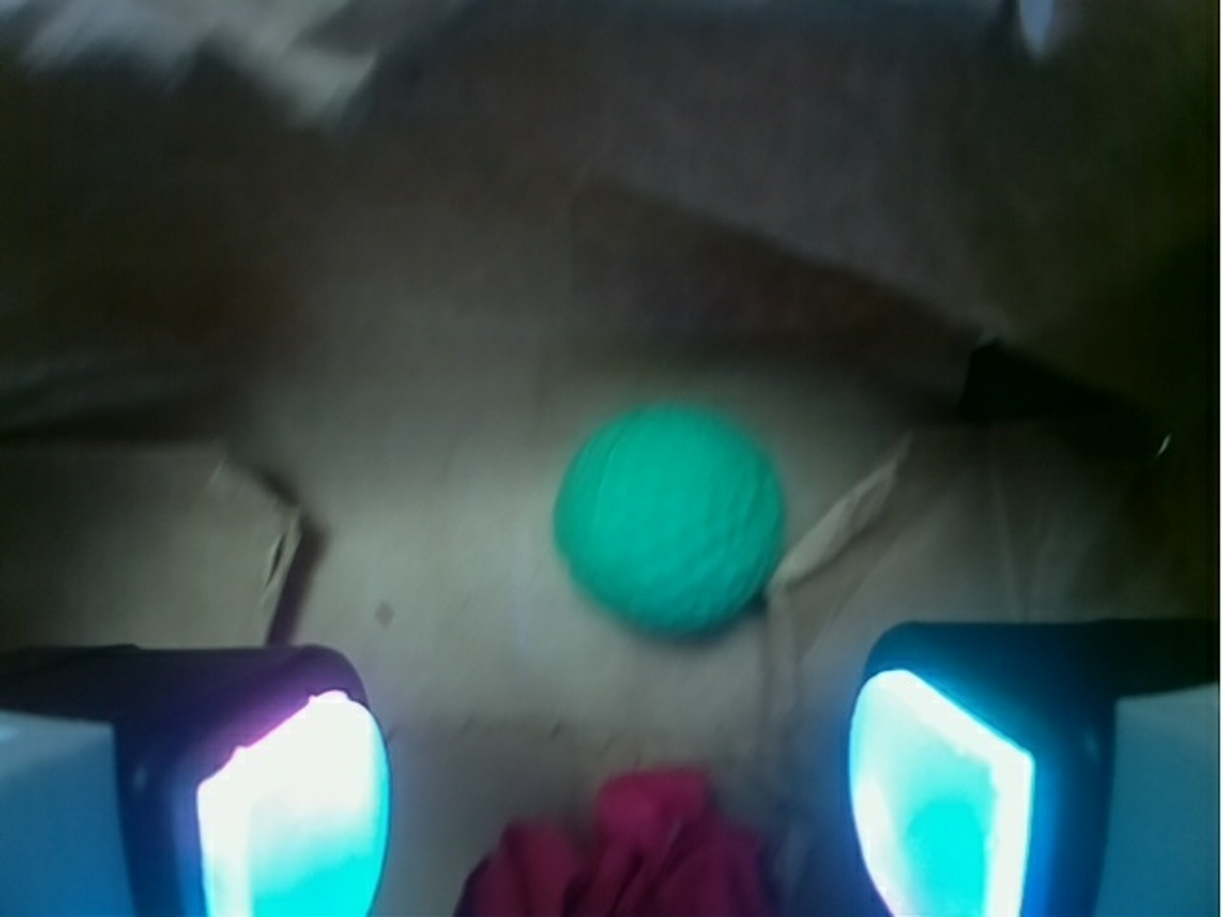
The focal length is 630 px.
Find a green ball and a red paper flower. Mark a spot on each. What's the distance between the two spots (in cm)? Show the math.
Green ball: pixel (669, 518), depth ≈ 10.1 cm
Red paper flower: pixel (621, 849), depth ≈ 9.8 cm
Offset across the image ≈ 5.3 cm
Depth offset = 10.1 - 9.8 = 0.3 cm
Straight-line distance = √(offset across the image² + depth offset²) = √(5.3² + 0.3²) = 5.3 cm
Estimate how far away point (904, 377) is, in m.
0.136
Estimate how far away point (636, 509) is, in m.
0.102
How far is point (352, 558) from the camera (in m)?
0.135
